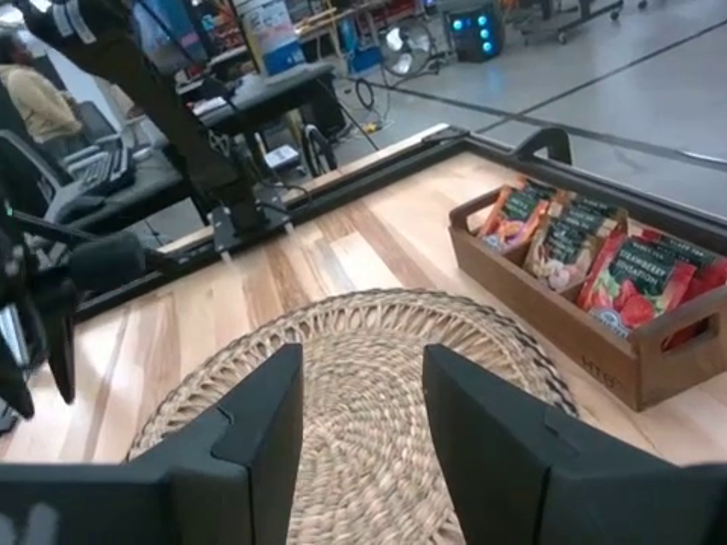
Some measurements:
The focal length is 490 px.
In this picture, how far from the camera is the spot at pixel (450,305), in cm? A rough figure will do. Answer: 48 cm.
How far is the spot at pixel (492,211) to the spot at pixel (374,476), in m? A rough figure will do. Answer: 0.28 m.
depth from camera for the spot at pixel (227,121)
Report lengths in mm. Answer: 1049 mm.
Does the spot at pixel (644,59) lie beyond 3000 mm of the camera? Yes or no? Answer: Yes.
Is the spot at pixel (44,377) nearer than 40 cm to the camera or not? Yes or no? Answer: No.
